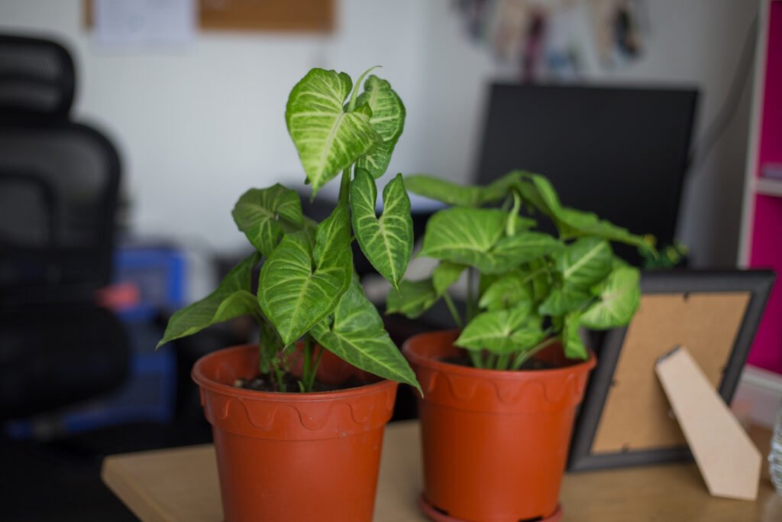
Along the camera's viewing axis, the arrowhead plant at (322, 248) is 1.01 metres out.
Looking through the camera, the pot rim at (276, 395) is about 1.02 metres away.
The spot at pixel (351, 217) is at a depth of 1.00 metres.
